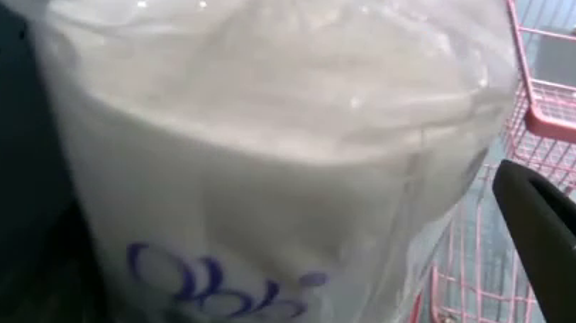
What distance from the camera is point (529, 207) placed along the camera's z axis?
0.346 ft

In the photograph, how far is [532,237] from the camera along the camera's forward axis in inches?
4.12

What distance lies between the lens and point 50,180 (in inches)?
10.66

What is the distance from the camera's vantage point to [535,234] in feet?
0.339

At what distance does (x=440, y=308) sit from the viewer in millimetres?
1112

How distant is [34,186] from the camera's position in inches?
10.49

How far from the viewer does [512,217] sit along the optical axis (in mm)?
113

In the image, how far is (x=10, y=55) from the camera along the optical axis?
0.352m

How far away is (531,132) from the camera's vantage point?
2.086ft
